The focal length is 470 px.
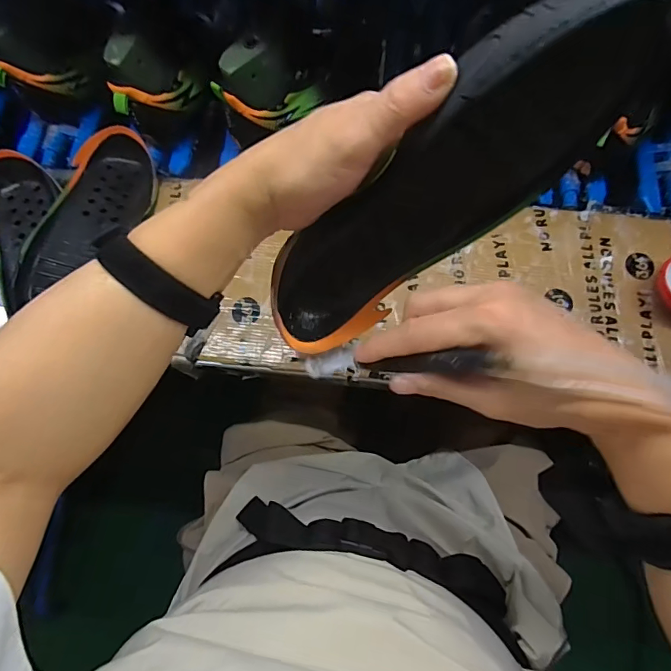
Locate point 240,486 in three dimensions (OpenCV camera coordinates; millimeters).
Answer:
(-112, 177, 538)

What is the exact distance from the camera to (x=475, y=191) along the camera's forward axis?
0.978 feet

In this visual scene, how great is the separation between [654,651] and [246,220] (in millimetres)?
434

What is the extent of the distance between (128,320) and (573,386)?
9.44 inches

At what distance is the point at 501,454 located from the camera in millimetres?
603

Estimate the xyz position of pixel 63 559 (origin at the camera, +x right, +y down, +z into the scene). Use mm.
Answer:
(-615, 506, 1028)

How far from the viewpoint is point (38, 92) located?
1.887 feet

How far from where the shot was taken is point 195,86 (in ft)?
1.953

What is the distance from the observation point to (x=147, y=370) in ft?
0.923

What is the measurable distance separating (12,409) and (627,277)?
23.28 inches

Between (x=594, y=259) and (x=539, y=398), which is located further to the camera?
(x=594, y=259)

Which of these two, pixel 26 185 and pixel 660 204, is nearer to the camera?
pixel 26 185

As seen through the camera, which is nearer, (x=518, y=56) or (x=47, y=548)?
(x=518, y=56)

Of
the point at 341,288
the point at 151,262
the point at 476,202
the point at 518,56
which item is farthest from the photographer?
the point at 341,288

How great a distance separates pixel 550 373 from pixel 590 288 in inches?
14.09

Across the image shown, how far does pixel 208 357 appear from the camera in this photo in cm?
51.5

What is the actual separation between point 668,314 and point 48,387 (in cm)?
59.3

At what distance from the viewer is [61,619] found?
0.998m

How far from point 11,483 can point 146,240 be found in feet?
0.496

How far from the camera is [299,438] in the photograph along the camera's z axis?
62.1cm

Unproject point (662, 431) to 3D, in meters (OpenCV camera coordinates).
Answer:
(0.167, 0.049, 0.240)

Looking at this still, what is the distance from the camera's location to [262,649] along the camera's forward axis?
0.849ft

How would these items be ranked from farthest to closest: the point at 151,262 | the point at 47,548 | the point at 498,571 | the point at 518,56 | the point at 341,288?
the point at 47,548 → the point at 498,571 → the point at 341,288 → the point at 151,262 → the point at 518,56
